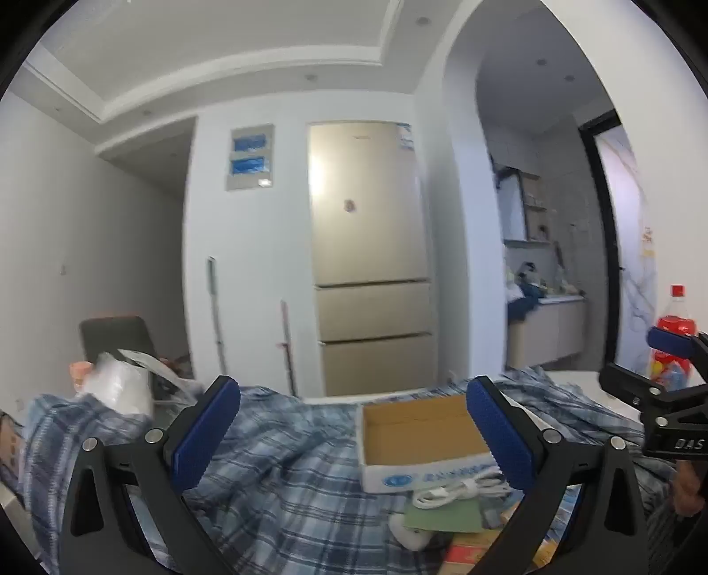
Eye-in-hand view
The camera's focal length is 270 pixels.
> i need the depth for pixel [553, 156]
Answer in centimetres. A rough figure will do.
167 centimetres
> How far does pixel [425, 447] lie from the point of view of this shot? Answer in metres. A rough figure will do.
0.33 metres
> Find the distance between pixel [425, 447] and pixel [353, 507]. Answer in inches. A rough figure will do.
6 inches
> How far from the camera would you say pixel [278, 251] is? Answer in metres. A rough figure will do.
1.66 metres
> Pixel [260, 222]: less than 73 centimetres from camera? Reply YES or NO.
NO
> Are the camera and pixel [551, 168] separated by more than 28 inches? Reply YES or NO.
YES
